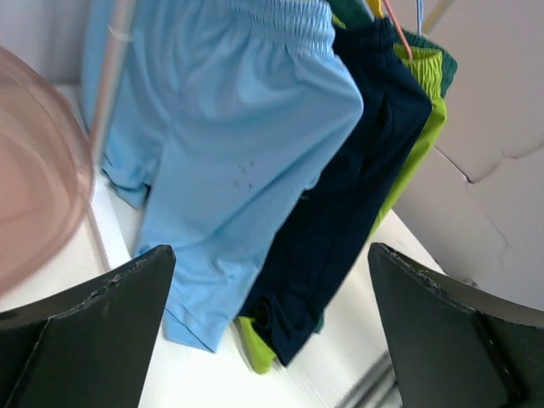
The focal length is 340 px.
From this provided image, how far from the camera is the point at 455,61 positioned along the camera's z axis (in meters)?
0.398

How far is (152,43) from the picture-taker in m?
0.450

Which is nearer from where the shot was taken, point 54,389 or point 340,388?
point 54,389

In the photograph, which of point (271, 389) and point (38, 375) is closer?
point (38, 375)

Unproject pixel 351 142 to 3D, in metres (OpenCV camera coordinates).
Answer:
(0.092, -0.072, 0.395)

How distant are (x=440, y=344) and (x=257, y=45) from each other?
1.129 ft

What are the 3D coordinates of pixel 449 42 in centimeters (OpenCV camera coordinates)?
(39.7, -36.2, 75.2)

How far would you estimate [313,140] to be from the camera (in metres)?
0.363

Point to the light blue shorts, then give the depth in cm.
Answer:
(236,145), 42.9 cm

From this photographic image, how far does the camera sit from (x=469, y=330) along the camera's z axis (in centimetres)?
7.2

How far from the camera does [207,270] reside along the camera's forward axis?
19.76 inches

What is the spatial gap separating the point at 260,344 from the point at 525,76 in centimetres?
72.0

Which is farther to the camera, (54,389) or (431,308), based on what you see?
(431,308)

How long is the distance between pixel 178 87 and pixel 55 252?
0.262m

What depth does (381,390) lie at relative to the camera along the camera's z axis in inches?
21.44

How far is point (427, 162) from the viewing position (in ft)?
2.774

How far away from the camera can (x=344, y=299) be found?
0.624 m

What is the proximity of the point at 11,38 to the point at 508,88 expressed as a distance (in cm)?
90.3
